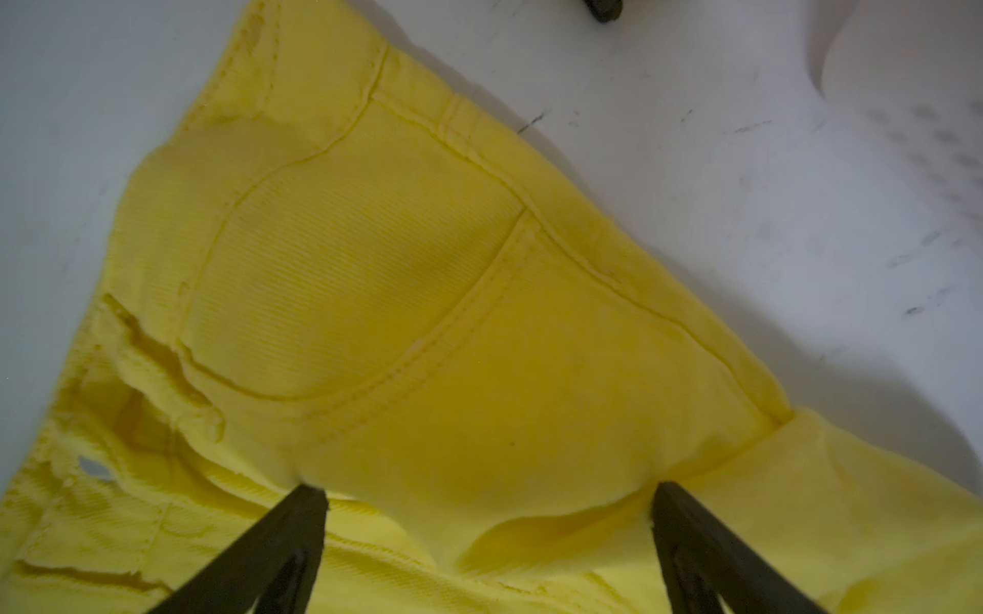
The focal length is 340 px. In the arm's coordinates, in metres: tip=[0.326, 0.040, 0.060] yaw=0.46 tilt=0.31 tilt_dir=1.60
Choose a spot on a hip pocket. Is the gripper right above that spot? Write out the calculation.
Hip pocket: pixel (345, 277)
Going straight down, the gripper lands at: (475, 417)
Error right in the image ~ -0.039 m
Error up in the image ~ 0.057 m
Image right, in the arm's axes = (cos(yaw), sin(yaw)) = (cos(0.46), sin(0.46)) = (0.896, 0.444)
Image up, in the arm's axes = (-sin(yaw), cos(yaw)) = (-0.444, 0.896)
Move = error right * image right + error up * image up = -0.039 * (0.896, 0.444) + 0.057 * (-0.444, 0.896) = (-0.060, 0.034) m
New position = tip + move = (0.326, 0.040) + (-0.060, 0.034) = (0.266, 0.074) m
Length of the move = sqrt((-0.060)**2 + 0.034**2) = 0.069 m
Lined up (within 0.02 m)? 0.069 >= 0.02, so no
